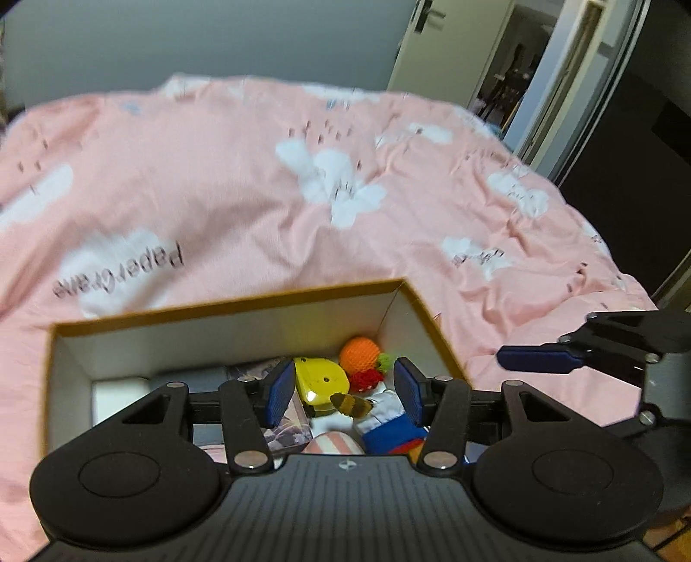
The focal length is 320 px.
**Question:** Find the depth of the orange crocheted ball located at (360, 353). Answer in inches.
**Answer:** Approximately 12.1 in

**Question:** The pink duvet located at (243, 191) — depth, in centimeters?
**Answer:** Approximately 34.6 cm

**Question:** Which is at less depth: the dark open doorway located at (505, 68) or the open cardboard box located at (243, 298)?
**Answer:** The open cardboard box

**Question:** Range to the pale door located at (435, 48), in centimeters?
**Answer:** Approximately 158.1 cm

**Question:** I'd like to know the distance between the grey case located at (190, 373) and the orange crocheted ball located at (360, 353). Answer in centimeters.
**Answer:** Approximately 16.0 cm

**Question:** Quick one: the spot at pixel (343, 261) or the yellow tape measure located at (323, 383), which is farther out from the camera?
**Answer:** The spot at pixel (343, 261)

